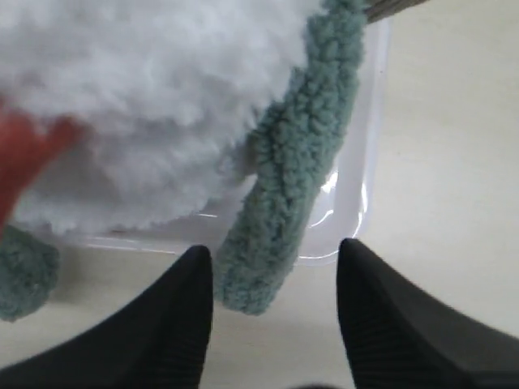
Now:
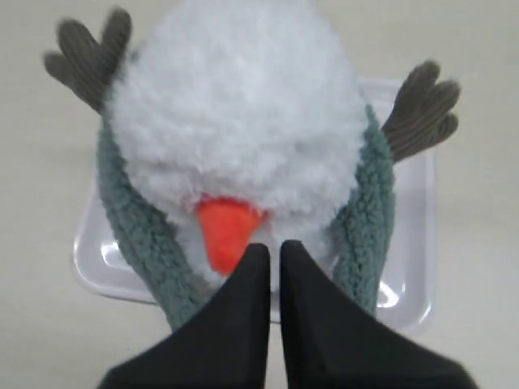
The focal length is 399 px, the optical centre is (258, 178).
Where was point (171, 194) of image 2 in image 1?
out of view
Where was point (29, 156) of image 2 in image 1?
out of view
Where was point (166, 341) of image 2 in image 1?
on the gripper
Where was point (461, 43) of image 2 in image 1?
out of view
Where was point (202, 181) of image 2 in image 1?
out of view
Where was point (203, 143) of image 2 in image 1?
out of view
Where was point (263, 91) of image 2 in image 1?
out of view
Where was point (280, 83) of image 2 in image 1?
out of view
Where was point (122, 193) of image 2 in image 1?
out of view
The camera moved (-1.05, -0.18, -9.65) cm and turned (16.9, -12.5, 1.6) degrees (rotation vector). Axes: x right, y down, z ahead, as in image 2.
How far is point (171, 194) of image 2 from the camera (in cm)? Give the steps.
In image 1: out of view, so can't triangulate
Depth by eye ≈ 16.4 cm
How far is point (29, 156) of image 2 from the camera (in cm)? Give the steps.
In image 1: out of view, so can't triangulate
Depth by eye ≈ 34.9 cm
